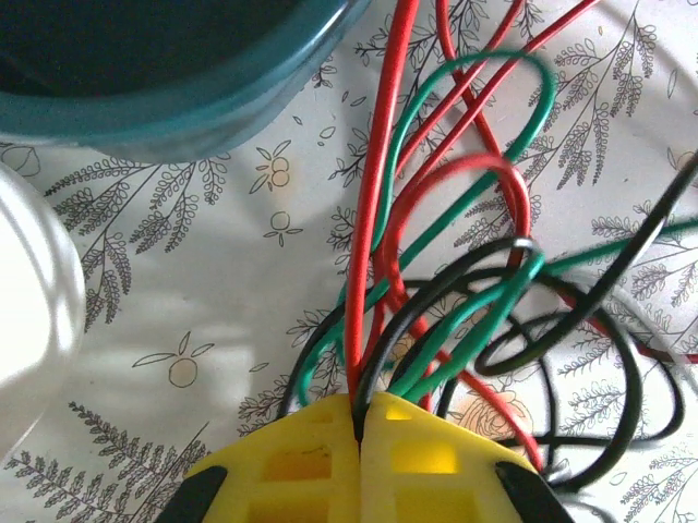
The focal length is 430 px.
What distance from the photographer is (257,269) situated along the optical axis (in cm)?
12.5

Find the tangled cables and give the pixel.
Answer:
[521, 256]

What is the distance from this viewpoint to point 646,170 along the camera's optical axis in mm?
148

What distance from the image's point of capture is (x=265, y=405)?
125mm

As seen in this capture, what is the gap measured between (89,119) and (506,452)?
78mm

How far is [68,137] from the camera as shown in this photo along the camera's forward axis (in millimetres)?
58

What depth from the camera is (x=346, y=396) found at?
0.292 ft

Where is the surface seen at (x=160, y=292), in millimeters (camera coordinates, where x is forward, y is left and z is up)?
(121, 55, -9)

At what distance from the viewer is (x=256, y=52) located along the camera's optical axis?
0.060 meters

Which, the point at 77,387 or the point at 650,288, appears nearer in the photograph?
the point at 77,387

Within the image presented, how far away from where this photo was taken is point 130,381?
119 mm

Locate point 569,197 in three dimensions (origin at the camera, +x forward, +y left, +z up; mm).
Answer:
(143, -74, 22)

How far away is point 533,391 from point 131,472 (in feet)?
0.412

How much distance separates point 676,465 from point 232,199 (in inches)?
6.96

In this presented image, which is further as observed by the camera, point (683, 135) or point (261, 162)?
point (683, 135)

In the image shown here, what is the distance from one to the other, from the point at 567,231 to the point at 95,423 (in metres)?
0.157

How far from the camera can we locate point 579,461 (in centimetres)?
14.3

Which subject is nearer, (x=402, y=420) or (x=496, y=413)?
(x=402, y=420)
